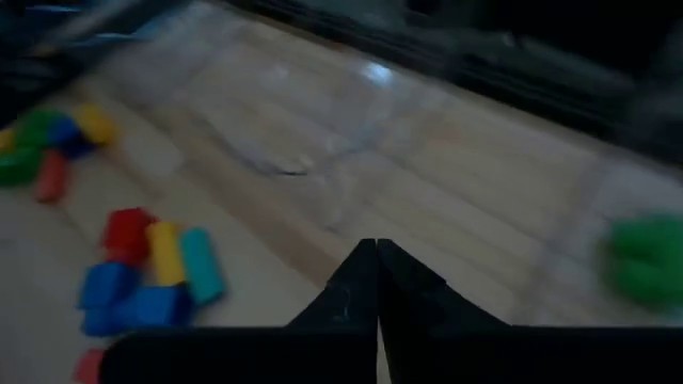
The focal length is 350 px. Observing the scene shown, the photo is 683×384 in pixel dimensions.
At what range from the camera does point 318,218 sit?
0.34 meters

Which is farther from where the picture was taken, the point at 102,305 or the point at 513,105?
the point at 513,105

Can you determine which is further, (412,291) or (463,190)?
(463,190)

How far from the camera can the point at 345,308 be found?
0.06 metres

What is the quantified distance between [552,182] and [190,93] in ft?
1.48

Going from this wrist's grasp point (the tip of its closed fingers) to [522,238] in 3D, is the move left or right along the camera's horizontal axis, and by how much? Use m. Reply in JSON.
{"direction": "right", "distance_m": 0.140}

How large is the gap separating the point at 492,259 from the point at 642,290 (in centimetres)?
9.9

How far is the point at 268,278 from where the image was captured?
0.31 m

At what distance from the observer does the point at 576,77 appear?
355 millimetres

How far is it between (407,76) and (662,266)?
302 millimetres

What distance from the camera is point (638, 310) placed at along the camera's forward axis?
24.9 cm

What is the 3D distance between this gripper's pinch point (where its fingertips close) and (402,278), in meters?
0.03

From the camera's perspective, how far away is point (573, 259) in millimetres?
276

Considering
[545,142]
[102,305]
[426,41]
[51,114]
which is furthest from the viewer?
[51,114]

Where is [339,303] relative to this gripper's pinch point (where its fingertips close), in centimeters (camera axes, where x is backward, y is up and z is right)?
(4.4, -0.2, -1.1)

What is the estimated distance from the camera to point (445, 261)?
292 mm

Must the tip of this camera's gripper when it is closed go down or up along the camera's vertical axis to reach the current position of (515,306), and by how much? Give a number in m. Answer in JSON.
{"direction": "down", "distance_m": 0.068}

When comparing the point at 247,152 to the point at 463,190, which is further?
the point at 247,152

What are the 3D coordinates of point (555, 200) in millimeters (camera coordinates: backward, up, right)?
(-305, -6, 187)

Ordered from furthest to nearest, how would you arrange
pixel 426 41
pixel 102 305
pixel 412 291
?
pixel 426 41 → pixel 102 305 → pixel 412 291

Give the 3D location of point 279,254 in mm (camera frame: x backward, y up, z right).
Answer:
(-321, -56, -61)

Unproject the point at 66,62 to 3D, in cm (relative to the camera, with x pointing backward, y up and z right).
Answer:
(-54.1, 20.8, -43.9)

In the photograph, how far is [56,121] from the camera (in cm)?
44.3

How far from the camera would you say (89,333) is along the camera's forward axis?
0.941 ft

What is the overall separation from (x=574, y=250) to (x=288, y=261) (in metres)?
0.24

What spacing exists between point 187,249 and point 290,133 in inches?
6.58

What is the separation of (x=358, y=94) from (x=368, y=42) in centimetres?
8.2
